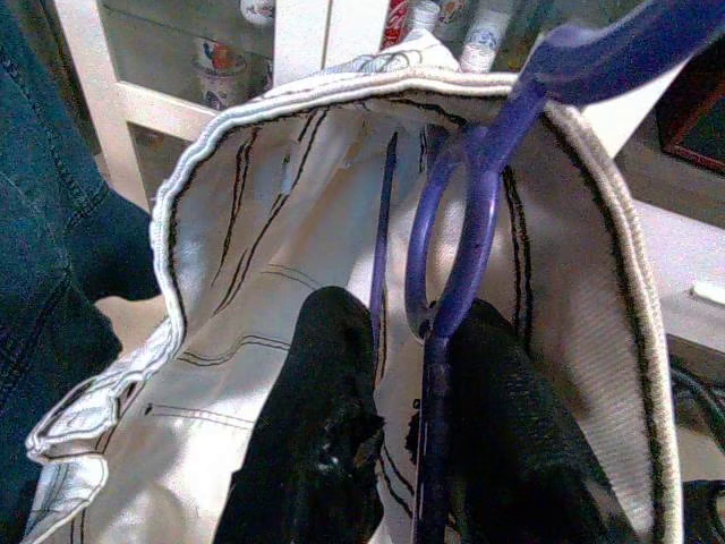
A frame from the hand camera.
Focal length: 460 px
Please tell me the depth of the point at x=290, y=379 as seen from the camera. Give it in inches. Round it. 3
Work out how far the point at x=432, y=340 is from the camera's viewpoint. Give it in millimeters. 80
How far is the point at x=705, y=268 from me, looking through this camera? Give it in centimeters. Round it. 62
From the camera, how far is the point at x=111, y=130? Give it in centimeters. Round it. 71
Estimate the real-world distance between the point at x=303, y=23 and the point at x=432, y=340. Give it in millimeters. 491
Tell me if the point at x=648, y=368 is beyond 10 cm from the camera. no
